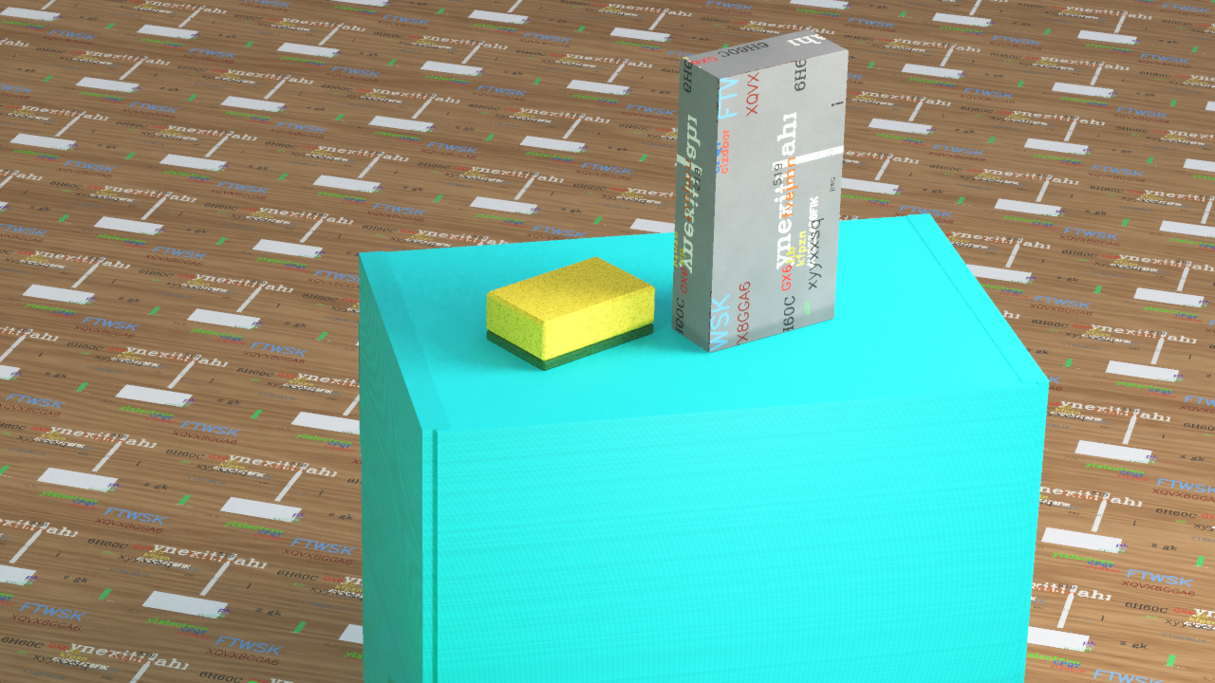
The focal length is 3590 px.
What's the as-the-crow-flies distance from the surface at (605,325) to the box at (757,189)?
I get 0.12 m.
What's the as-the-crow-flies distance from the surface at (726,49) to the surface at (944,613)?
I get 0.37 m.
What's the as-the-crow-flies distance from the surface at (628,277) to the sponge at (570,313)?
I get 0.06 m.
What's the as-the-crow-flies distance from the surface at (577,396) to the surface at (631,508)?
I get 0.07 m.
